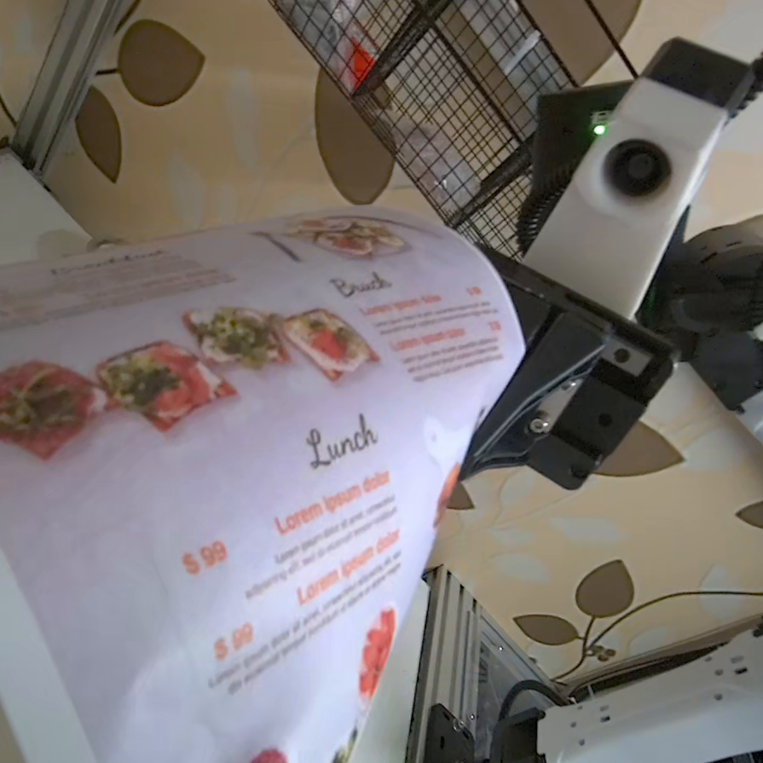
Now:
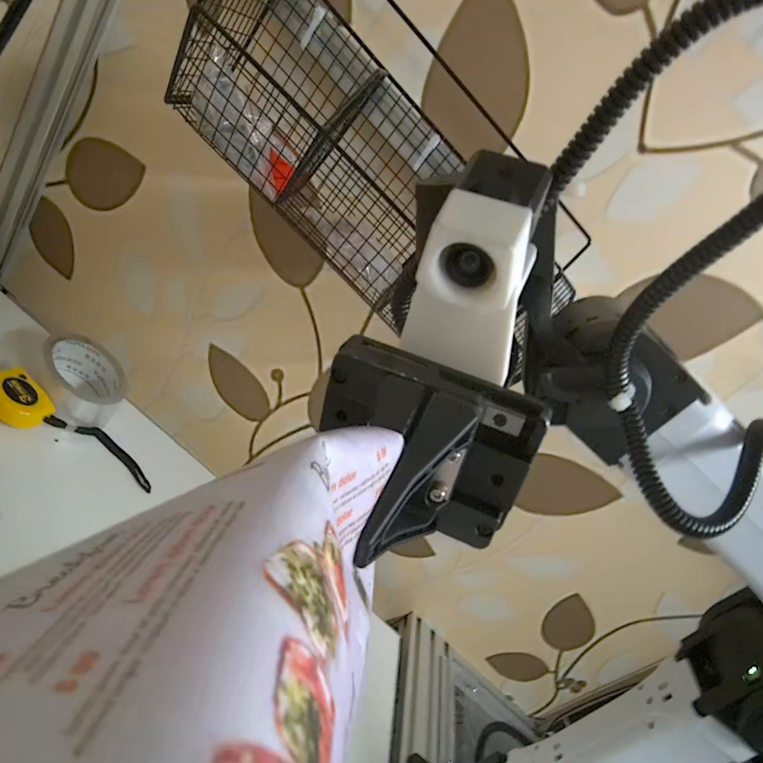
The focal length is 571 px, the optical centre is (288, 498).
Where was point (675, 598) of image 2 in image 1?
[723, 573]
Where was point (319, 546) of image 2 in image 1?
moved
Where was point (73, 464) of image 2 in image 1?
hidden
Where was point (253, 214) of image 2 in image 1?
[318, 118]
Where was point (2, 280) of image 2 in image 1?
[44, 176]
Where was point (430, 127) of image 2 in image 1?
[530, 23]
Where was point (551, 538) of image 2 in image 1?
[600, 500]
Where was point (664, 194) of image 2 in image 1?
out of view
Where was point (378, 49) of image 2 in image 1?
out of view
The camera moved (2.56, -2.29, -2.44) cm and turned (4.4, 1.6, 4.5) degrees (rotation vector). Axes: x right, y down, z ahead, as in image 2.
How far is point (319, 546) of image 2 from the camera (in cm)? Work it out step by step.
In image 1: it moved, so can't triangulate
Depth: about 13.3 cm
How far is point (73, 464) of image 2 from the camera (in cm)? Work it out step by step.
In image 1: hidden, so can't triangulate
Depth: about 60.7 cm
